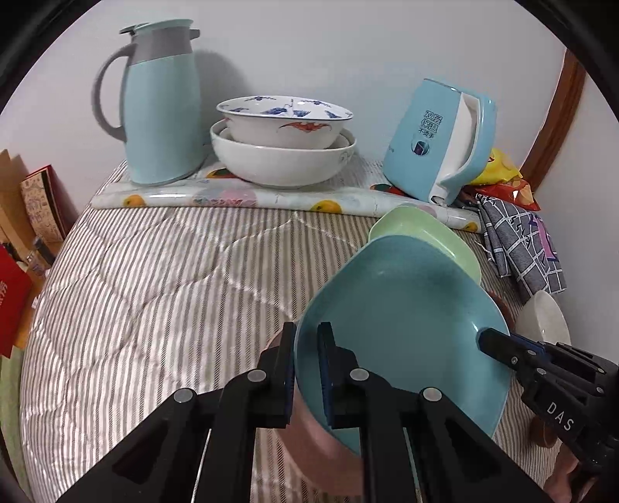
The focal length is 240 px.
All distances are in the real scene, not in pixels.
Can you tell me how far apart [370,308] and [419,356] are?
5.0 centimetres

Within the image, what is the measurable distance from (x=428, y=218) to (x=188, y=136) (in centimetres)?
34.8

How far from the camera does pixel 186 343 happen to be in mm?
173

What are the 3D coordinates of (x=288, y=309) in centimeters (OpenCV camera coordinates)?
(-1.5, 3.6, 20.9)

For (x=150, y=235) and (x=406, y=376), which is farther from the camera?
(x=150, y=235)

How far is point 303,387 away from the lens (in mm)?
106

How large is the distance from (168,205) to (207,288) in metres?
0.136

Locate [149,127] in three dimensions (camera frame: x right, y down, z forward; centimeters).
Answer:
(-19.9, -17.9, 21.3)

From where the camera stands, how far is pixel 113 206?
0.782 ft

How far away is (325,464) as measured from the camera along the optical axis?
4.80 inches

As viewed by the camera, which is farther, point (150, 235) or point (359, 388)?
point (150, 235)

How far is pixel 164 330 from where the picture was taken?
0.174 metres

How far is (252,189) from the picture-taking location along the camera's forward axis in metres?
0.271

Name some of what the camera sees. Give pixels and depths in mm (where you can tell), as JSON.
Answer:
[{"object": "blue electric kettle", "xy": [441, 143], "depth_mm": 267}, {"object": "fruit-print mat", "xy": [232, 199], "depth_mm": 259}, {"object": "teal square plate", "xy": [402, 310], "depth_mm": 157}, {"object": "green square plate", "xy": [426, 236]}, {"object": "teal thermos jug", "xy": [163, 105], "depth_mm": 202}, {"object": "pink plate", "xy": [310, 441], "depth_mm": 129}]

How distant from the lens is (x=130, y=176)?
26.6 centimetres

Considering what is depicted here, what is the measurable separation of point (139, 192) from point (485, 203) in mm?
509

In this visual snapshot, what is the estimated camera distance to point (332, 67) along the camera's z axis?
292 mm
